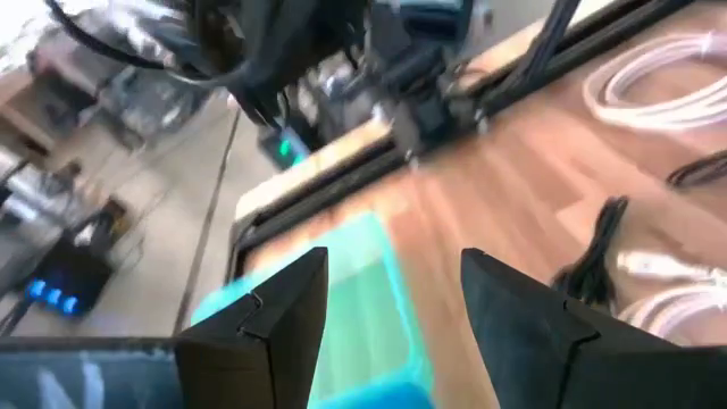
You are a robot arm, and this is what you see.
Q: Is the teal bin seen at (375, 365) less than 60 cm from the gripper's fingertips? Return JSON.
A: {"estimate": true}
